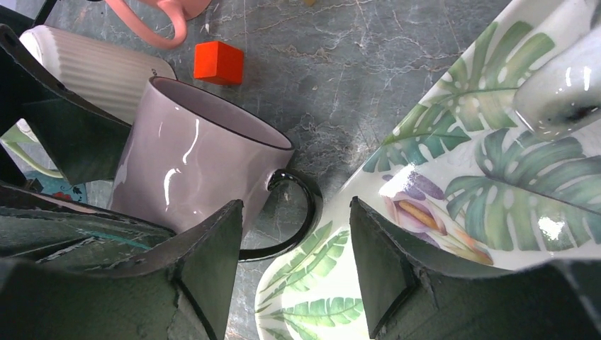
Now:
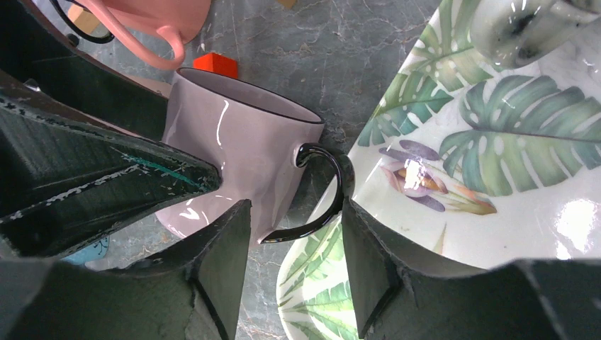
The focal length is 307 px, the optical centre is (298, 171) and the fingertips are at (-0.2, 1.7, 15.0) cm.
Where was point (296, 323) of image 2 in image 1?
[271, 330]
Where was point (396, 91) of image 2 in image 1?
[412, 122]
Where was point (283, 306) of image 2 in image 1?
[260, 312]
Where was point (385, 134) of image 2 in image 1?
[393, 162]
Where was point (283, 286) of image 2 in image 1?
[263, 293]
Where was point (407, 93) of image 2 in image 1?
[423, 124]
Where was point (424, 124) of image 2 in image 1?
[435, 159]
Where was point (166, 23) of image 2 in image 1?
out of view
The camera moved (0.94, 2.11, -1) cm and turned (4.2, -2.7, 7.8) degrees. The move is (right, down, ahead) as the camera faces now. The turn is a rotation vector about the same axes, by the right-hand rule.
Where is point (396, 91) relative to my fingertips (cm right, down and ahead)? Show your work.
Same point in image 1: (412, 122)
Lens distortion: small
With the camera's turn undone = (412, 122) rotated by (-4.2, 2.7, -7.8) degrees = (421, 128)
Parallax in y = 128 - 91 = 37 px
Pixels from centre = 128 - 171 = -43 px
Depth = (focal length × move down - pixels from centre × move ahead) / parallax = (307 × 2.11 - (-43) × (-1)) / 37 = (647.77 - 43) / 37 = 604.77 / 37 = 16.3 cm
Right of the camera = (x - centre x) × depth / focal length = (396 - 298) × 16.3 / 307 = 5.2 cm
Down from the camera = (y - centre y) × depth / focal length = (91 - 171) × 16.3 / 307 = -4.2 cm
From the fingertips = (right, down, depth) - fingertips = (5.2, -4.2, 16.3) - (-0.2, 1.7, 15.0) = (5.4, -5.9, 1.3) cm
Between the fingers? no
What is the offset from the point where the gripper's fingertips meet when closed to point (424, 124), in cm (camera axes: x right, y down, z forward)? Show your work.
Same point in image 1: (435, 159)
Lens distortion: small
With the camera's turn undone = (435, 159) rotated by (-4.2, 2.7, -7.8) degrees = (451, 162)
Parallax in y = 162 - 124 = 38 px
Pixels from centre = 162 - 171 = -9 px
Depth = (focal length × move down - pixels from centre × move ahead) / parallax = (307 × 2.11 - (-9) × (-1)) / 38 = (647.77 - 9) / 38 = 638.77 / 38 = 16.8 cm
Right of the camera = (x - centre x) × depth / focal length = (424 - 298) × 16.8 / 307 = 6.9 cm
Down from the camera = (y - centre y) × depth / focal length = (124 - 171) × 16.8 / 307 = -2.6 cm
From the fingertips = (right, down, depth) - fingertips = (6.9, -2.6, 16.8) - (-0.2, 1.7, 15.0) = (7.1, -4.3, 1.8) cm
Between the fingers? no
